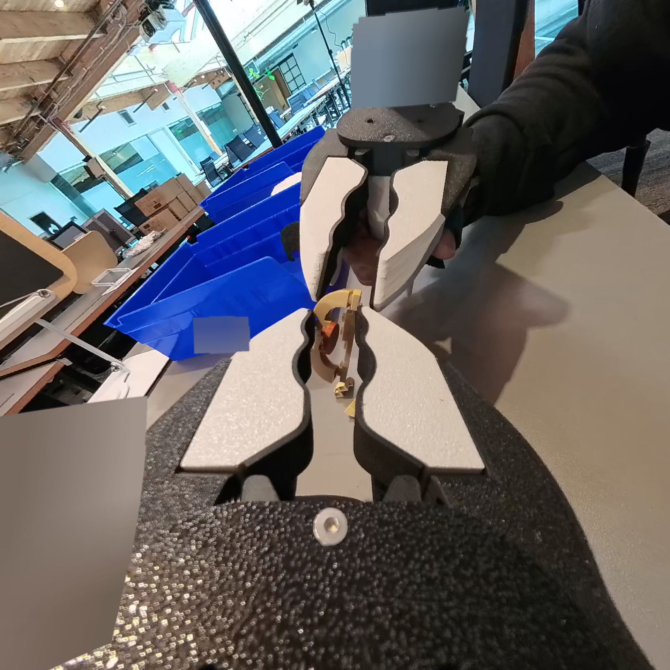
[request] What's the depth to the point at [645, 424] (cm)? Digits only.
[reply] 14.1
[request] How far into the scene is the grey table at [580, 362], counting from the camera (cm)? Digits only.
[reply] 17.4
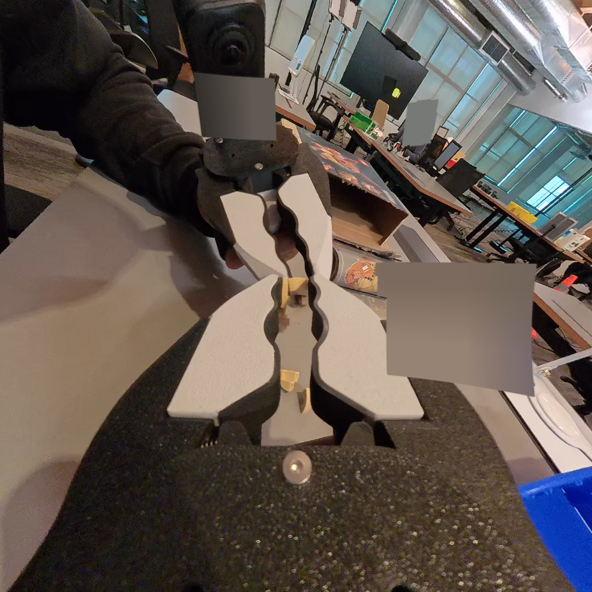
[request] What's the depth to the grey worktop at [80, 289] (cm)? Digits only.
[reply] 20.3
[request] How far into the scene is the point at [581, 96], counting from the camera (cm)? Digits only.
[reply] 465.9
